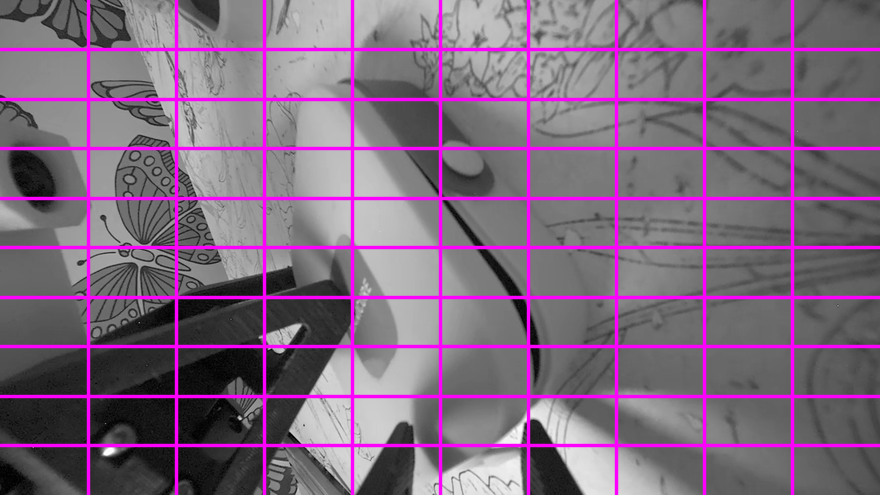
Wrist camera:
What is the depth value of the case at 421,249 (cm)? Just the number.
8.0

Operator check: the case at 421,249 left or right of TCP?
left

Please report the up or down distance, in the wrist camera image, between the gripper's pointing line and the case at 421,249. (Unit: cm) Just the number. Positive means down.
-5.2

